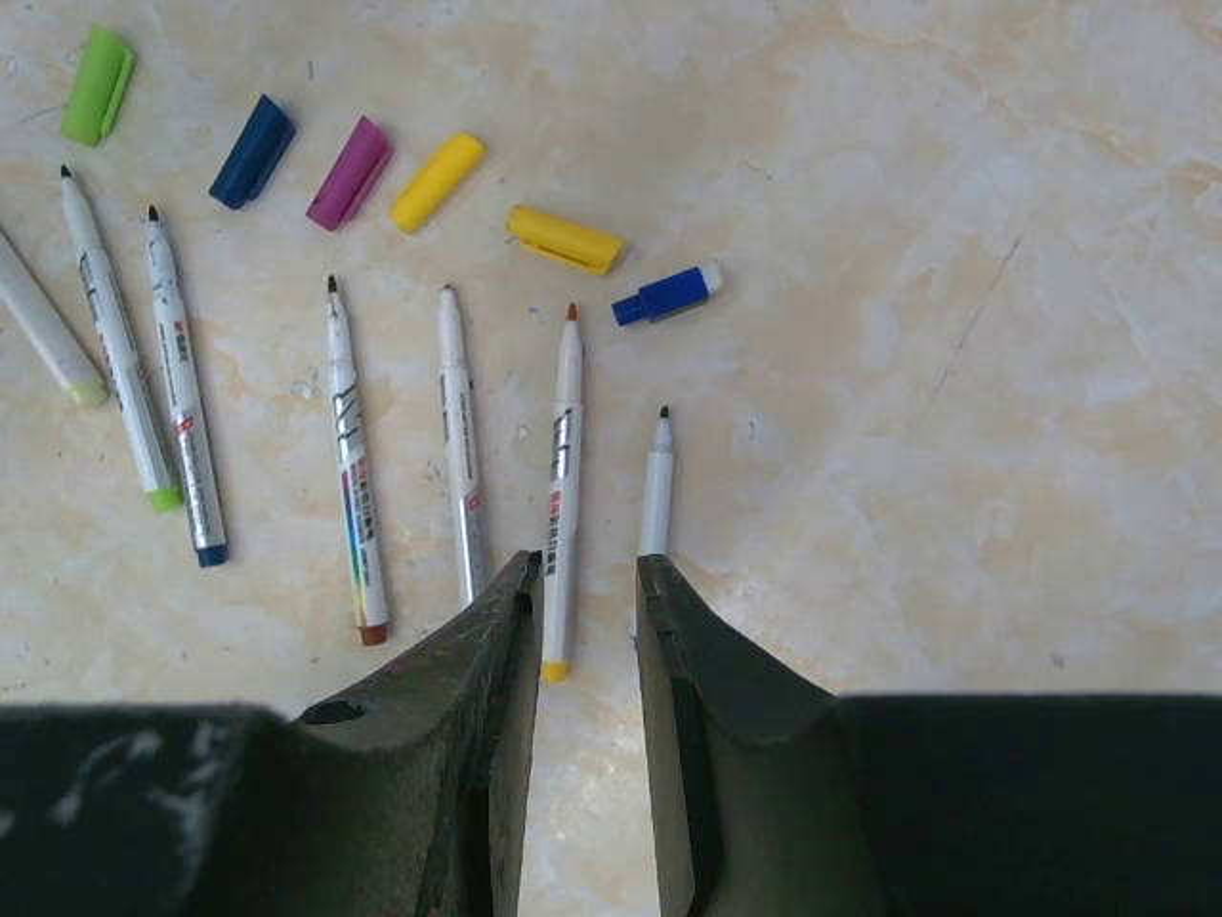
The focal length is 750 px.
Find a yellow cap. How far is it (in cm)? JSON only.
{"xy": [455, 157], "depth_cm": 26.6}
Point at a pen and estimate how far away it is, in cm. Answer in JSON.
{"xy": [346, 405], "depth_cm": 26.9}
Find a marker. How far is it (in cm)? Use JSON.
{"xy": [188, 425], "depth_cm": 27.2}
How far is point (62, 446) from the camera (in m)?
0.282
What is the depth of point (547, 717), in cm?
27.6
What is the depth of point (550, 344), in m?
0.275
